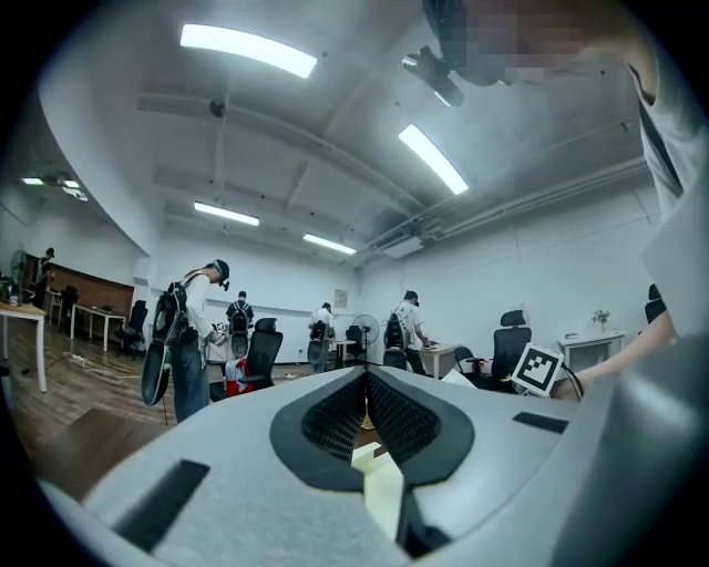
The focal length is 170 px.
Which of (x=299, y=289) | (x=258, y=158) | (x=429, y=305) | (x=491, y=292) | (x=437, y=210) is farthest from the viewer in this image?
(x=299, y=289)

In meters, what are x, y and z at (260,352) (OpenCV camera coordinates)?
(-0.977, 0.668, 1.423)

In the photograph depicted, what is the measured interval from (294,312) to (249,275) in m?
1.428

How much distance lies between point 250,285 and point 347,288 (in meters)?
2.662

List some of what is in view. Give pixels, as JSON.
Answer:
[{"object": "folder", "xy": [379, 487]}]

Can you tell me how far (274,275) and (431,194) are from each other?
397.6cm

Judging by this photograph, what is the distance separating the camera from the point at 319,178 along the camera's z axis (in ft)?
8.381

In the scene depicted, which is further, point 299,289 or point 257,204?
point 299,289

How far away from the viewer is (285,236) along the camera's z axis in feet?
12.610

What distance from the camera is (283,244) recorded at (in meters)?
3.872

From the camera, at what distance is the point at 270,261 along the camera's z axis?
388.1cm

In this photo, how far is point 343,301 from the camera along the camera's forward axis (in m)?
4.930

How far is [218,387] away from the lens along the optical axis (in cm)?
107.5

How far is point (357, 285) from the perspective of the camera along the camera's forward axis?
5.296 m

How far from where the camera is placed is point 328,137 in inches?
75.67

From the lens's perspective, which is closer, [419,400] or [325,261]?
[419,400]

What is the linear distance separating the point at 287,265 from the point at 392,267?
2.754m

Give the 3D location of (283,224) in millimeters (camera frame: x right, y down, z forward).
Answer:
(-1752, -1345, 3437)
